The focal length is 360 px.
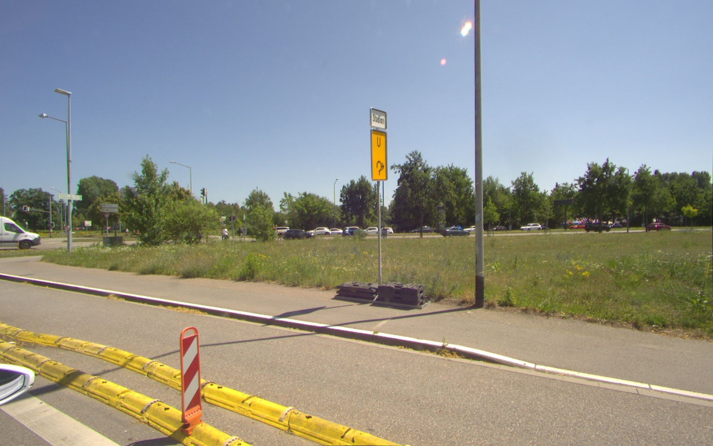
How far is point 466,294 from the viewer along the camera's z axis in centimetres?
670

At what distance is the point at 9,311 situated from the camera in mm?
6578

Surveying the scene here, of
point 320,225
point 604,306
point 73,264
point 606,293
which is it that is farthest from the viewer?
point 320,225

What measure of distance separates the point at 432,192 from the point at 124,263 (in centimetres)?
3674

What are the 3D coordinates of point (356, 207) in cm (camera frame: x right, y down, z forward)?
(-11, -402, 6876)

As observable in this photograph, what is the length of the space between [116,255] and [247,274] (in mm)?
9418

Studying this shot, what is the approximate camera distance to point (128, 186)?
2362 centimetres

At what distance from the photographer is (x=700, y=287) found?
21.6 ft

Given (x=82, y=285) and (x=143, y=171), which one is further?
(x=143, y=171)

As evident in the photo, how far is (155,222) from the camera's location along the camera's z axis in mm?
24419

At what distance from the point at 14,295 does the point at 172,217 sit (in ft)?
58.0

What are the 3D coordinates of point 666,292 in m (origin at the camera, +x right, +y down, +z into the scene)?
(5.69, 1.11, 6.70)

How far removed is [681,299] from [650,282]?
2090 mm

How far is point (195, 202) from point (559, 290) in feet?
88.8

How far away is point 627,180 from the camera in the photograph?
51.7 m

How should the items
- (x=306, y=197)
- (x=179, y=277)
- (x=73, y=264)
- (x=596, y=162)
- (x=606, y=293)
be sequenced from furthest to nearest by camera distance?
(x=306, y=197) > (x=596, y=162) > (x=73, y=264) > (x=179, y=277) > (x=606, y=293)

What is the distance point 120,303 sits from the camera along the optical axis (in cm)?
790

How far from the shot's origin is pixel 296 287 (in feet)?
28.3

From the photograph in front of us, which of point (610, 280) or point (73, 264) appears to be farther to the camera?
point (73, 264)

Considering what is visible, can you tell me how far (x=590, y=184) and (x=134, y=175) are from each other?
5892 cm

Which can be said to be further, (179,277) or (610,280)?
(179,277)

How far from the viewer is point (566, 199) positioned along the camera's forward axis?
260 feet

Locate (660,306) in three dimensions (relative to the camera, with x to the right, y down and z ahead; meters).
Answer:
(5.08, 1.23, 6.11)
